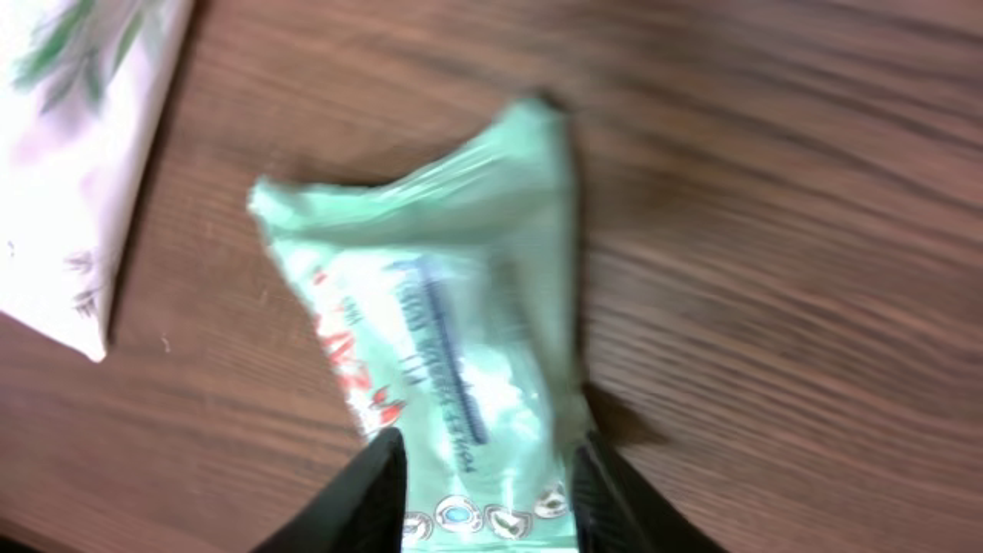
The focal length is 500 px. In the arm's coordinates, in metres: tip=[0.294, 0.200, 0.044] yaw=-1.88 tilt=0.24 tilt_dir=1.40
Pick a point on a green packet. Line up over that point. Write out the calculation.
Green packet: pixel (424, 260)
Going straight down, the gripper lands at: (516, 361)
Offset right in the image ≈ -0.022 m
Offset up in the image ≈ 0.024 m
Image right, in the arm's axes = (cos(yaw), sin(yaw)) = (cos(-1.88), sin(-1.88)) = (-0.304, -0.953)
Image up, in the arm's axes = (-sin(yaw), cos(yaw)) = (0.953, -0.304)
Move = offset right × image right + offset up × image up = -0.022 × (-0.304, -0.953) + 0.024 × (0.953, -0.304) = (0.030, 0.014) m
New position = tip + move = (0.294, 0.200) + (0.030, 0.014) = (0.324, 0.214) m
Distance to move = √(0.030² + 0.014²) = 0.033 m
Already lined up (within 0.02 m)? 0.033 ≥ 0.02, so no
